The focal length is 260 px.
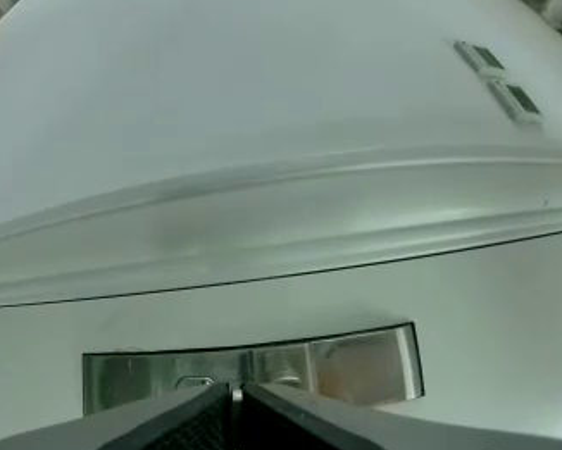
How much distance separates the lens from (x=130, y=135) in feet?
0.879

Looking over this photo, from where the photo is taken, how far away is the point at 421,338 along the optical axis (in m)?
0.222

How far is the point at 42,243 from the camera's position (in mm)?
222

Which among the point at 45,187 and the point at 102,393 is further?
the point at 45,187

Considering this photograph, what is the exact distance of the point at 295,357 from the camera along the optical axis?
0.201 m

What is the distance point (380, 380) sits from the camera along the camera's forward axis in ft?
0.645

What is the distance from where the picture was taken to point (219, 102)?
11.10 inches

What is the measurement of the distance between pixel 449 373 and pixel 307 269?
0.170 metres

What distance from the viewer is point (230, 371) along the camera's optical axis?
0.638 feet

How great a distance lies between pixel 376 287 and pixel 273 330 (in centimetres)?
10.5

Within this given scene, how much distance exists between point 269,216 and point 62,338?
0.844ft

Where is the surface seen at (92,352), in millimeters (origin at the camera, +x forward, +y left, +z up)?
(197, 185, -126)

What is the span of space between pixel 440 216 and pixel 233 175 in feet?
0.702

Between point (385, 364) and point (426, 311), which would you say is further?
point (426, 311)

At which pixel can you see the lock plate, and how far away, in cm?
(249, 366), 19.7 cm

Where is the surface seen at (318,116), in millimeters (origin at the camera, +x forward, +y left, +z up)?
(303, -45, 127)

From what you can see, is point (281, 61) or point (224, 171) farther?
point (281, 61)

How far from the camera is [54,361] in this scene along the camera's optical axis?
190mm
